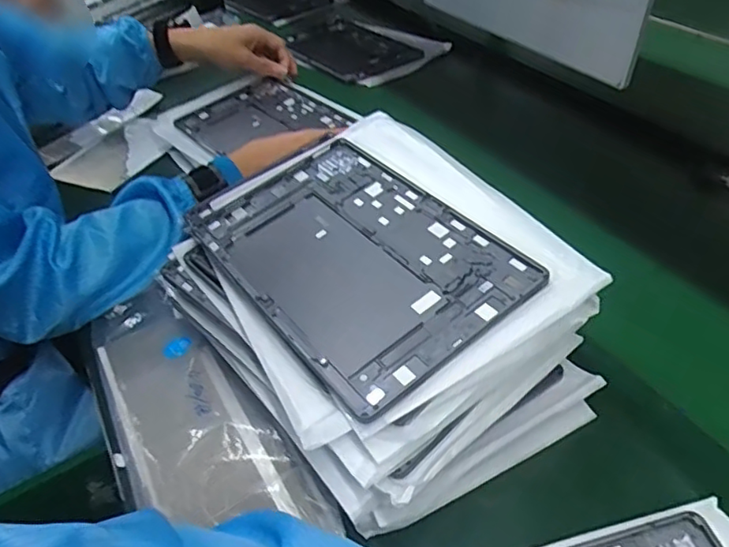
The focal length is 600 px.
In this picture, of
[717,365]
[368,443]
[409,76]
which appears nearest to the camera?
[368,443]

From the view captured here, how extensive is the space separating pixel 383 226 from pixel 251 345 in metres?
0.143

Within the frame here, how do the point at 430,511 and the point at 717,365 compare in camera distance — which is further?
the point at 717,365

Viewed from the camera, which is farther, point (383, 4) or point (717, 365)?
point (383, 4)

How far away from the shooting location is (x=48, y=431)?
0.678 metres

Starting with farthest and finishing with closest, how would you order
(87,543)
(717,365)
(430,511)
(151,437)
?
(717,365)
(151,437)
(430,511)
(87,543)

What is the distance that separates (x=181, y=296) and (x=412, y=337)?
22.1 cm

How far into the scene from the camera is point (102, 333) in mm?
579

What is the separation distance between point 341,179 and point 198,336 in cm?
18.8

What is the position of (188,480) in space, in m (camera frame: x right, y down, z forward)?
(-0.123, 0.145, 0.421)

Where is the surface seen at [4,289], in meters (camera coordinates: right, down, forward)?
(-0.303, 0.013, 0.503)

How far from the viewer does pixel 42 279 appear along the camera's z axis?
0.528 metres

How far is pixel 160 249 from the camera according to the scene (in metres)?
0.603

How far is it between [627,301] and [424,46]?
630 millimetres

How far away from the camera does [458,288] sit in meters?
0.427

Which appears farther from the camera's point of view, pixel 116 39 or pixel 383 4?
pixel 383 4

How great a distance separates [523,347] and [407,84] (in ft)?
2.167

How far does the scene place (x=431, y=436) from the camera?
386mm

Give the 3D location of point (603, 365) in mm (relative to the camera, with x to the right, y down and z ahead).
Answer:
(194, 75, 492)

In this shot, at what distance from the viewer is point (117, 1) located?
1048mm

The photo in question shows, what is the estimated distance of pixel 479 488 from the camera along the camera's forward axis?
16.95 inches

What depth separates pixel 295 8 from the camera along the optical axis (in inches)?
48.10

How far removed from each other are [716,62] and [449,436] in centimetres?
83.3
